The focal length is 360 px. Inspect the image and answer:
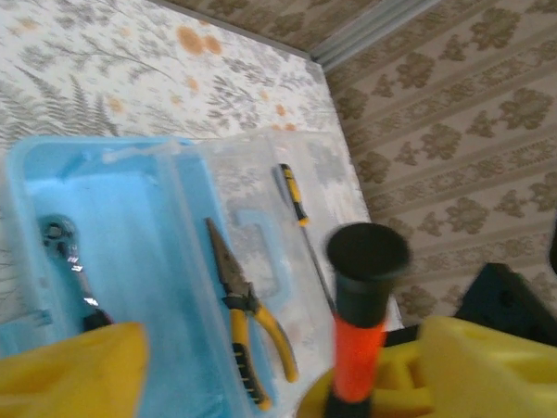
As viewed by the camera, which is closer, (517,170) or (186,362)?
(186,362)

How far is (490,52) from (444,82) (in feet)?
0.264

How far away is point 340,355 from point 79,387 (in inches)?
2.12

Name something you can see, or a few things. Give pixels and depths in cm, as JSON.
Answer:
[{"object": "yellow-handled pliers", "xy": [241, 307], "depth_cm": 29.7}]

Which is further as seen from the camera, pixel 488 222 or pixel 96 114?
pixel 488 222

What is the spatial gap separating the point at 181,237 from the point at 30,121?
164 millimetres

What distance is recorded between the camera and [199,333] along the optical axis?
1.181ft

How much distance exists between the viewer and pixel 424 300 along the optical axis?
705 millimetres

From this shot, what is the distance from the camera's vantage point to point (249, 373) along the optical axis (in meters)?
0.286

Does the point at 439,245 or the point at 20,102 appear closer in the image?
the point at 20,102

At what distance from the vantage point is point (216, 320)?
272 millimetres

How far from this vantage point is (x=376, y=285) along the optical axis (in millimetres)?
62

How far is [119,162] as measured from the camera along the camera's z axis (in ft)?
1.055

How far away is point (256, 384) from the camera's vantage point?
288mm

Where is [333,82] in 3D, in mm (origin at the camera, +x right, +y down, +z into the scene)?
(118, -274, 774)

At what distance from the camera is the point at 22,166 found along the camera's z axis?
0.224 m

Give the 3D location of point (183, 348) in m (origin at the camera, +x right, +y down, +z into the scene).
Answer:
(-0.091, 0.133, 0.342)

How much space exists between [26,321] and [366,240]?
0.268 meters
